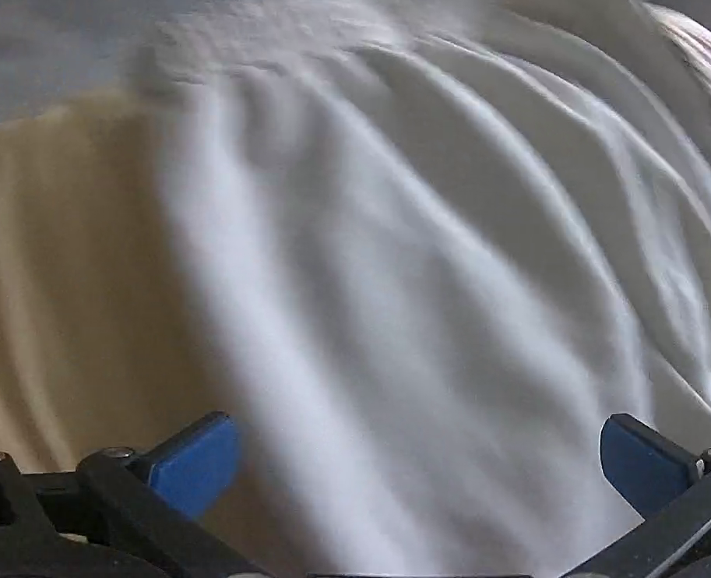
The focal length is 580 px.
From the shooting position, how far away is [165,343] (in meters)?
0.21

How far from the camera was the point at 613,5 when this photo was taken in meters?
0.29

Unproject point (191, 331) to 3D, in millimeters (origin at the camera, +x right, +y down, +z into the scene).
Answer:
(-61, 16, 209)

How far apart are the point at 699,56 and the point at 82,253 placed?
609 mm

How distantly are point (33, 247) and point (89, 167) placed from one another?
1.65 inches

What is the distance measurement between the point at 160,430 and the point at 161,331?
37 mm

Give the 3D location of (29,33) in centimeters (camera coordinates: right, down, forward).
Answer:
(-59.9, -44.4, 84.9)

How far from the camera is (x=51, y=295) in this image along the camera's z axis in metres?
0.20

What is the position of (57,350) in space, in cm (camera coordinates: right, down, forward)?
(-11.3, 2.3, 19.8)

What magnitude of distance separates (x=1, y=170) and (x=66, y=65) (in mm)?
821

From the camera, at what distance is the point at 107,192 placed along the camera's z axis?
0.728 ft

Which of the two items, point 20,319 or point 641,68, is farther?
point 641,68

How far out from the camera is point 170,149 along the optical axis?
0.22 m

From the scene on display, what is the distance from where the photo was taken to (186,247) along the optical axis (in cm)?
21.0

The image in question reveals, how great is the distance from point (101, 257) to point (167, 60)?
9.6 centimetres

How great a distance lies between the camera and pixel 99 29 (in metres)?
0.91

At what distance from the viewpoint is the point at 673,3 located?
1433 millimetres

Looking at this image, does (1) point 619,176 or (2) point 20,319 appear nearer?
(2) point 20,319

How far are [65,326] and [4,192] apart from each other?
0.212ft

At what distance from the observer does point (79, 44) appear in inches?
34.99
